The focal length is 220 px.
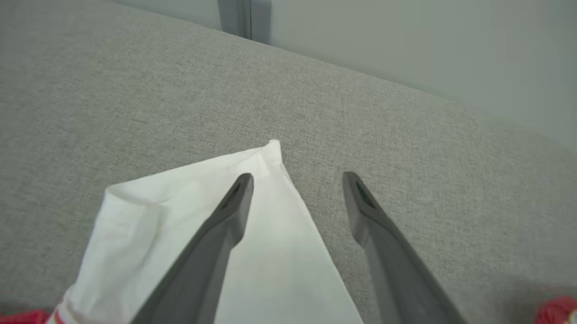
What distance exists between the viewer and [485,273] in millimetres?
163

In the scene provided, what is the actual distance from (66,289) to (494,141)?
0.368m

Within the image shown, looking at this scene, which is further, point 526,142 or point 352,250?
point 526,142

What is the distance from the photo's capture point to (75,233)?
12.5 centimetres

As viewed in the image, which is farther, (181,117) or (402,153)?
(402,153)

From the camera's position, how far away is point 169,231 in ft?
0.416

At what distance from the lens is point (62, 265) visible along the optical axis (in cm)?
11.8

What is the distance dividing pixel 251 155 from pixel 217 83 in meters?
0.074

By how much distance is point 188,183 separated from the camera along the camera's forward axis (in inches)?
5.75

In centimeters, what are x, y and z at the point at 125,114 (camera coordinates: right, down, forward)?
(-11.6, -3.3, 15.7)

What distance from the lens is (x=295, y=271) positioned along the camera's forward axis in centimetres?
14.0

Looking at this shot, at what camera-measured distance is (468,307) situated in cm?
15.1

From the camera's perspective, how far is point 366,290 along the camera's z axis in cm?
14.3

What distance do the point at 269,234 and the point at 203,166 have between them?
2.51 inches

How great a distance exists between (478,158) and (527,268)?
10.1 centimetres

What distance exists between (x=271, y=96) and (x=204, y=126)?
6.3cm

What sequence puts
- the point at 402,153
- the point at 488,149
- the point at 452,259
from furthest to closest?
the point at 488,149, the point at 402,153, the point at 452,259

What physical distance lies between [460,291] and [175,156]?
222 millimetres

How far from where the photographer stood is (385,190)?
0.173 metres

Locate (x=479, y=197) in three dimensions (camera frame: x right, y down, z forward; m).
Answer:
(0.167, 0.032, 0.190)

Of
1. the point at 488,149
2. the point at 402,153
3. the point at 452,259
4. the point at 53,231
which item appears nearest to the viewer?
the point at 53,231

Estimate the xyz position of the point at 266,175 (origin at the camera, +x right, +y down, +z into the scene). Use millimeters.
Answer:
(-15, 10, 160)

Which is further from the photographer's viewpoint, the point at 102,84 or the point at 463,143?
the point at 463,143
